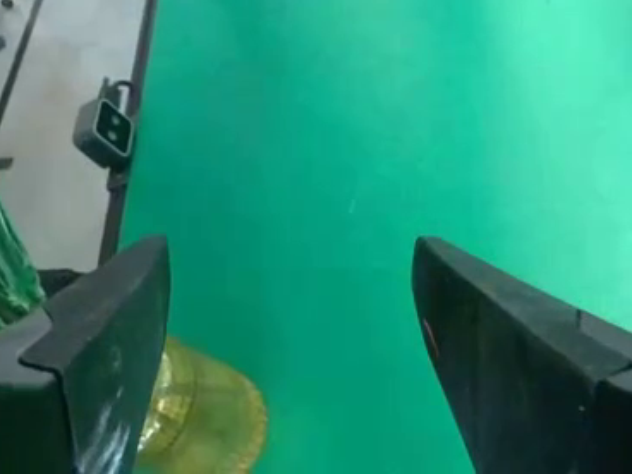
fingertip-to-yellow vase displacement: left by 30mm, down by 159mm, forward by 108mm
